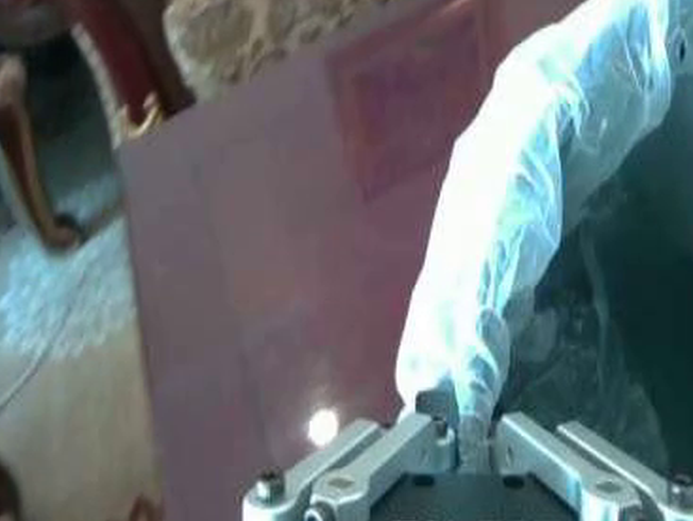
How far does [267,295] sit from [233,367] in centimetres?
7.2

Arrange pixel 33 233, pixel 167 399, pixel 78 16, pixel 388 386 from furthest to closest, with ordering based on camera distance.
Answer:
pixel 33 233
pixel 78 16
pixel 167 399
pixel 388 386

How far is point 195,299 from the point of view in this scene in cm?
72.1

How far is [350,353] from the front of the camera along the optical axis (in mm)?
620

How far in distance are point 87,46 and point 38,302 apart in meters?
0.542

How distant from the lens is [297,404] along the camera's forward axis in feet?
1.992

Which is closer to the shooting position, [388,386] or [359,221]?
[388,386]

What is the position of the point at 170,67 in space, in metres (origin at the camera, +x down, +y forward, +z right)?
(-0.302, 1.297, -0.356)

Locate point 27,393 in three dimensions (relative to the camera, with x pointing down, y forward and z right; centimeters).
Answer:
(20.7, 140.6, -66.7)

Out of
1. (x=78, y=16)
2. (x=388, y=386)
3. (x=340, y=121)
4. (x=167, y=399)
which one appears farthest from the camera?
(x=78, y=16)

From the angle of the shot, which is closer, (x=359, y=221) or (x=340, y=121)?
(x=359, y=221)

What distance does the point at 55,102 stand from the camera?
6.096 feet

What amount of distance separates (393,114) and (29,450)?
0.971m

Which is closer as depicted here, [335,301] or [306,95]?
[335,301]

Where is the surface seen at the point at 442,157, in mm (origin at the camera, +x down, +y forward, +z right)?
(-92, 711, 115)

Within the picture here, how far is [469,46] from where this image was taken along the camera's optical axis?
839mm

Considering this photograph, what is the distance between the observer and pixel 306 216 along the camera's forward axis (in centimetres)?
74.1

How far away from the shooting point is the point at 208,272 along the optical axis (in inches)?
29.01

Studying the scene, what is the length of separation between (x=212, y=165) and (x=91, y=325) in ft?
2.467

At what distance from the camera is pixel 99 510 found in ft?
4.003

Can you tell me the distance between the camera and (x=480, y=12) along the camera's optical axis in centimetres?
87.4

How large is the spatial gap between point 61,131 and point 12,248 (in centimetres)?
31.4

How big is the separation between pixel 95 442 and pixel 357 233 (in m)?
0.830
